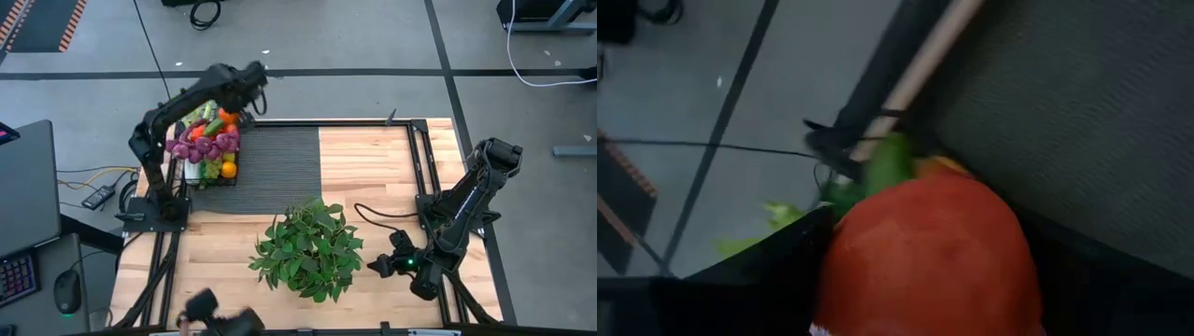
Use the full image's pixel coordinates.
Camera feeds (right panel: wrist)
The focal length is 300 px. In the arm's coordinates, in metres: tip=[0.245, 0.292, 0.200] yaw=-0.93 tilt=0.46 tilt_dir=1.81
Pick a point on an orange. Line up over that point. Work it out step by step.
Orange: at (922, 252)
Where the gripper would land: (925, 223)
Gap right in the image ~ 0.011 m
Gap up in the image ~ 0.005 m (measured parallel to the ground, though from here the point appears below the landing spot)
Image right, in the arm's axes = (cos(yaw), sin(yaw)) = (cos(-0.93), sin(-0.93)) = (0.598, -0.802)
Image up, in the arm's axes = (-sin(yaw), cos(yaw)) = (0.802, 0.598)
Move = gap right * image right + gap up * image up = 0.011 * (0.598, -0.802) + 0.005 * (0.802, 0.598) = (0.011, -0.006) m
New position = tip + move = (0.245, 0.292) + (0.011, -0.006) = (0.256, 0.286) m
Length of the move = sqrt(0.011**2 + (-0.006)**2) = 0.013 m
Already lined up (within 0.02 m)? 0.013 < 0.02, so yes
